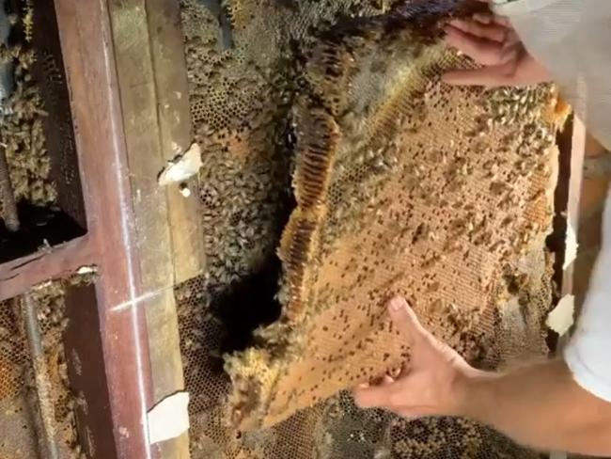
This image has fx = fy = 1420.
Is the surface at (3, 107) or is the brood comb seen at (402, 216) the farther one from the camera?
brood comb seen at (402, 216)
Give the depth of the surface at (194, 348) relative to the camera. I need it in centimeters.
122.5
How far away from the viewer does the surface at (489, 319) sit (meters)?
1.401
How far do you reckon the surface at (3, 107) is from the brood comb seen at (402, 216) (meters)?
0.370
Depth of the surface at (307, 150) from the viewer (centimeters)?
117.6
